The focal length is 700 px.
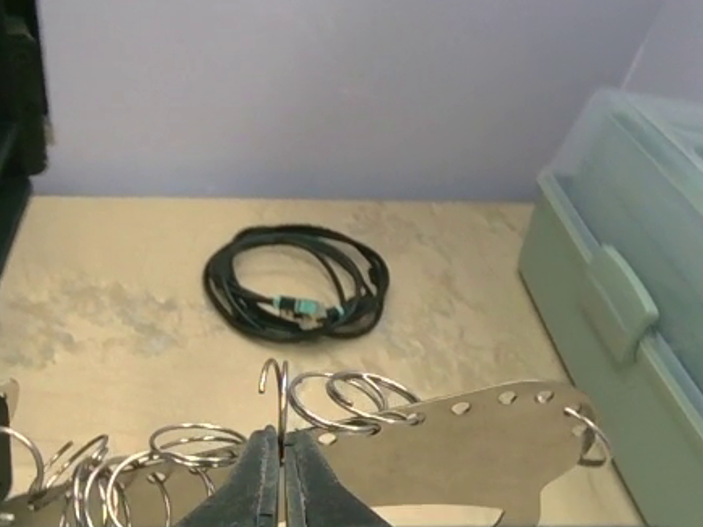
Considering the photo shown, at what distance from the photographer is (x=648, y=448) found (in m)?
0.531

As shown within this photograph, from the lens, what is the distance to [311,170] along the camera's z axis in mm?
831

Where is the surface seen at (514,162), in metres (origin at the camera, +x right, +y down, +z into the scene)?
(0.206, -0.128, 0.925)

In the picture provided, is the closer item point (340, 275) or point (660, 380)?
point (660, 380)

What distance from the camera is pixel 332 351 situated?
61.9 centimetres

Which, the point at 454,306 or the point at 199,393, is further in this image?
the point at 454,306

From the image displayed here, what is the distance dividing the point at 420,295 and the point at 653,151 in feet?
0.811

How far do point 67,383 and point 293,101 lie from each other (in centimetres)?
40.3

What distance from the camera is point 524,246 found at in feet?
2.536

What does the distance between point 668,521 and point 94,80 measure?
2.070 ft

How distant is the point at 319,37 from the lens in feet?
2.444

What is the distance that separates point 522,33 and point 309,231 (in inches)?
13.24

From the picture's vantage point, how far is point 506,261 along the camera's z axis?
0.809 m

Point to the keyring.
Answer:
[593,437]

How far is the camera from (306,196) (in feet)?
2.787

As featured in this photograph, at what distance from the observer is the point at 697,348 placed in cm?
50.5

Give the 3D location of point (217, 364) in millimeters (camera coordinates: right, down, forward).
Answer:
(-112, 84, 574)

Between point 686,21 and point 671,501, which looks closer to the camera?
point 671,501
